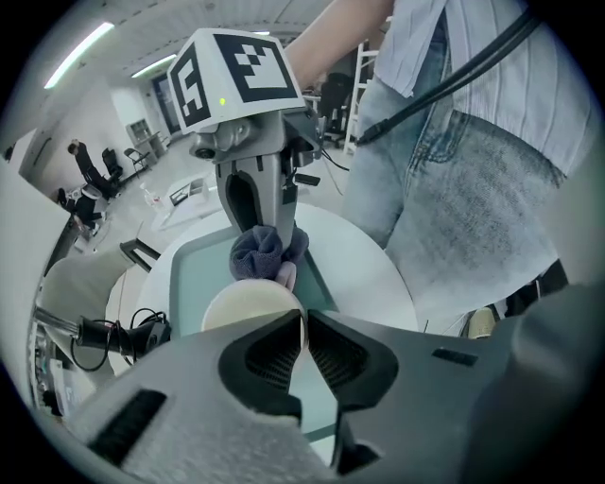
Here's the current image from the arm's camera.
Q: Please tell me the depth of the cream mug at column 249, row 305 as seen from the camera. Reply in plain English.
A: The camera is 12.4 centimeters from the cream mug at column 249, row 305.
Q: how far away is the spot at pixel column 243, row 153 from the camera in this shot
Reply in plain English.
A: Somewhere near 9.8 centimeters.
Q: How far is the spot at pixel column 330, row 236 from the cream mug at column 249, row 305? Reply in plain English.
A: My estimate is 17.7 centimeters.
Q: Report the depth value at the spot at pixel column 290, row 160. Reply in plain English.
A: 11.3 centimeters or so.
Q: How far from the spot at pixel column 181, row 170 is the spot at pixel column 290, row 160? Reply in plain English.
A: It comes to 307.7 centimeters.
